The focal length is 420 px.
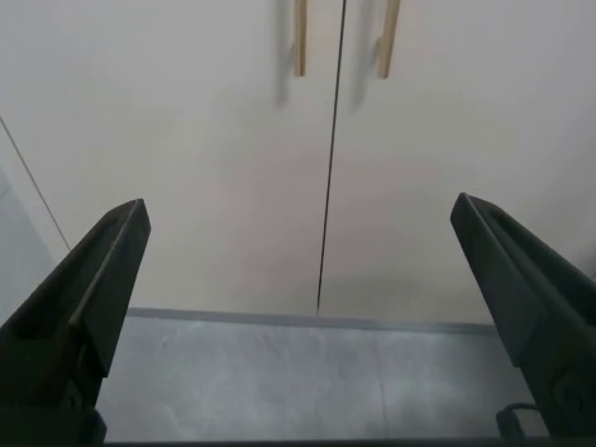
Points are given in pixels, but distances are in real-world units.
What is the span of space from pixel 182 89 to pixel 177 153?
0.082 meters

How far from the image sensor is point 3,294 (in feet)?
1.705

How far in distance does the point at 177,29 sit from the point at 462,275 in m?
0.500

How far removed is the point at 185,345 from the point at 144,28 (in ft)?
1.908

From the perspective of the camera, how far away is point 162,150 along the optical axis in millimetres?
472

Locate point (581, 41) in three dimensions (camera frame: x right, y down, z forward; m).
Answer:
(0.256, -0.165, 0.388)

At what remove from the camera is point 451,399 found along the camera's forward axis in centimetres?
72.1

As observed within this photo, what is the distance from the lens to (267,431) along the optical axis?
2.225 ft

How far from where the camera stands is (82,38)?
1.263 ft

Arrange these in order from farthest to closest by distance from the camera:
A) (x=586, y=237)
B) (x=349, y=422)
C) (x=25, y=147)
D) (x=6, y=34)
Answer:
(x=349, y=422)
(x=586, y=237)
(x=25, y=147)
(x=6, y=34)

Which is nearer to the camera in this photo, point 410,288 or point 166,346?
point 410,288

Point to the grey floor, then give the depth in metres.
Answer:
(286, 375), 0.745 metres

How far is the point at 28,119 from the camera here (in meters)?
0.445

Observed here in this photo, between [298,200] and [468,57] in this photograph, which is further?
[298,200]

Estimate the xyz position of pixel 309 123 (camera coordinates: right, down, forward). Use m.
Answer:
(0.011, -0.108, 0.448)

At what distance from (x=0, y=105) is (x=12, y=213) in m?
0.157

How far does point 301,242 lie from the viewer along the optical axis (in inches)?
22.79

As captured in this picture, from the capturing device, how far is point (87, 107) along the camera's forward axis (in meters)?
0.434
